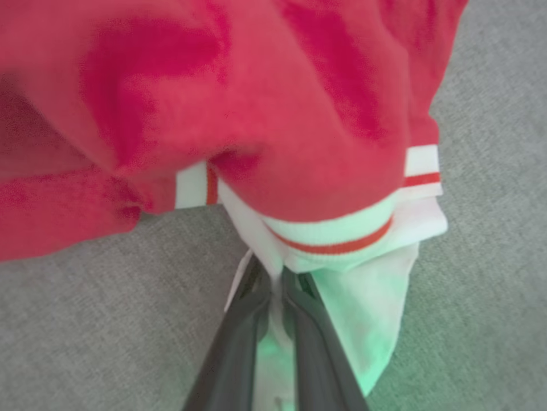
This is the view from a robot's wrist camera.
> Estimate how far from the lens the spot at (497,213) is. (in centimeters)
11.6 cm
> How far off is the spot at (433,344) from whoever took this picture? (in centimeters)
10.7 cm
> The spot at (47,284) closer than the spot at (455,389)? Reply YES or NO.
YES
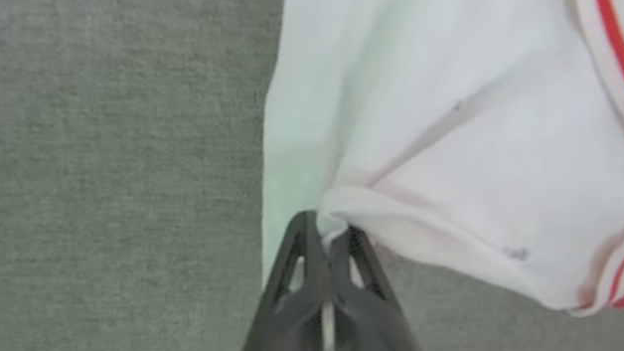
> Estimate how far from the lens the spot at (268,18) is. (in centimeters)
10.7 cm
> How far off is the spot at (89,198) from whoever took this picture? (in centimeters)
11.8 cm
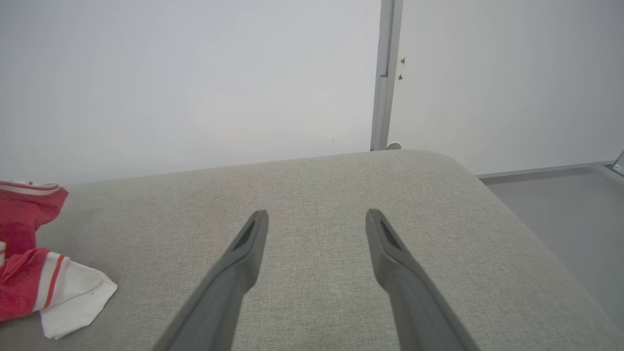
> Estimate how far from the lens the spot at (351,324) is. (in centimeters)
22.6 cm
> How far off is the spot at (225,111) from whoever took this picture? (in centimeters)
56.6 cm
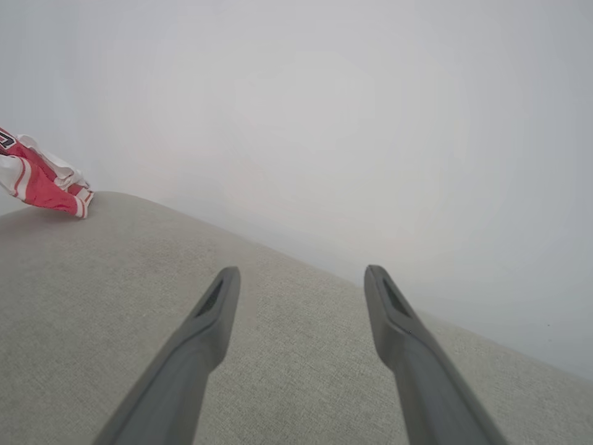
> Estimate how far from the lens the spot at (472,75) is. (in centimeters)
35.4 cm
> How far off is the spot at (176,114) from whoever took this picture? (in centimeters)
59.5 cm
